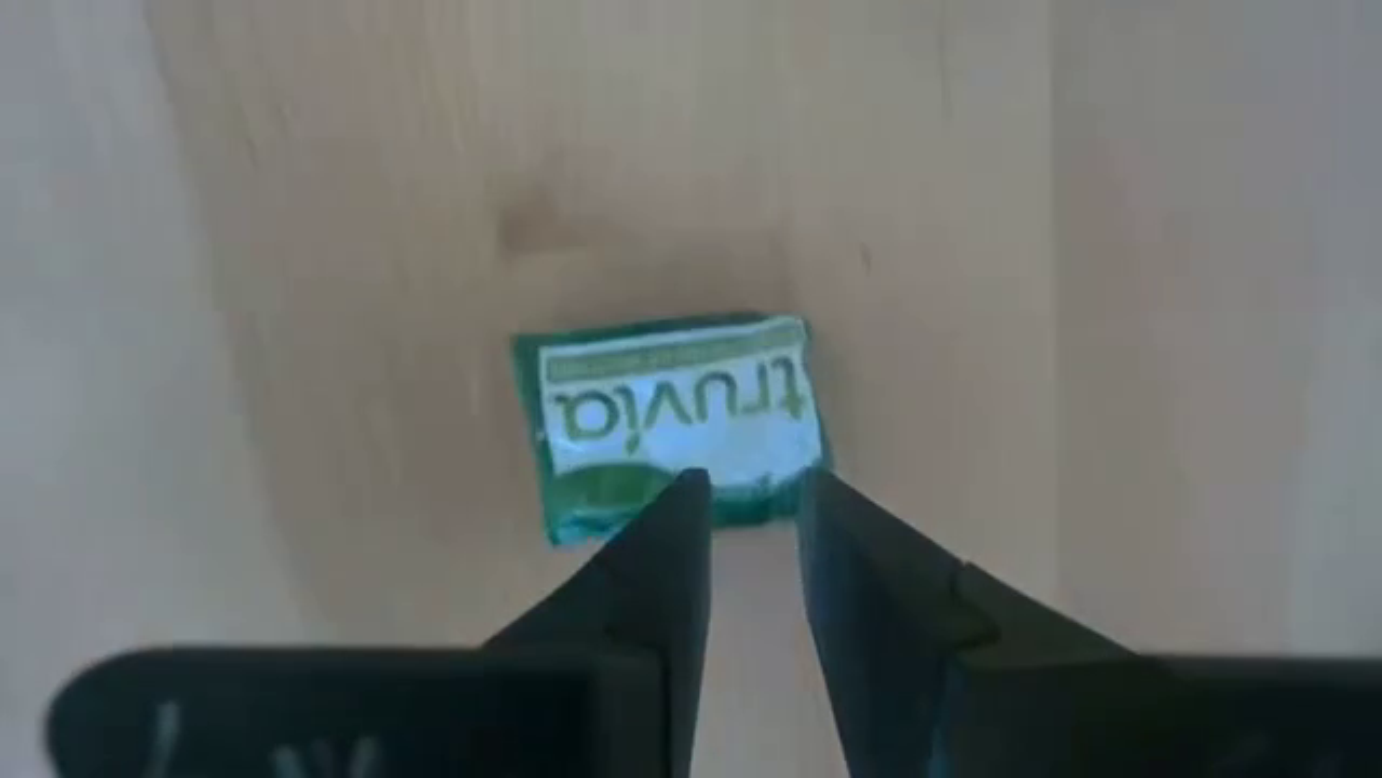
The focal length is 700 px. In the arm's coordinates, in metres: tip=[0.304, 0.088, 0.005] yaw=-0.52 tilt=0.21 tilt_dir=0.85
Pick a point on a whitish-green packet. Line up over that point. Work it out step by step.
Whitish-green packet: pixel (670, 396)
Going straight down, the gripper lands at: (755, 503)
Gap right in the picture ≈ -0.014 m
Gap up in the picture ≈ 0.016 m
Picture right, in the arm's axes = (cos(yaw), sin(yaw)) = (cos(-0.52), sin(-0.52)) = (0.868, -0.497)
Picture up, in the arm's axes = (-sin(yaw), cos(yaw)) = (0.497, 0.868)
Move = gap right × picture right + gap up × picture up = -0.014 × (0.868, -0.497) + 0.016 × (0.497, 0.868) = (-0.004, 0.021) m
Target = tip + move = (0.304, 0.088) + (-0.004, 0.021) = (0.300, 0.109) m
Distance to move = √((-0.004)² + 0.021²) = 0.021 m
Lined up already (within 0.02 m)? 0.021 ≥ 0.02, so no
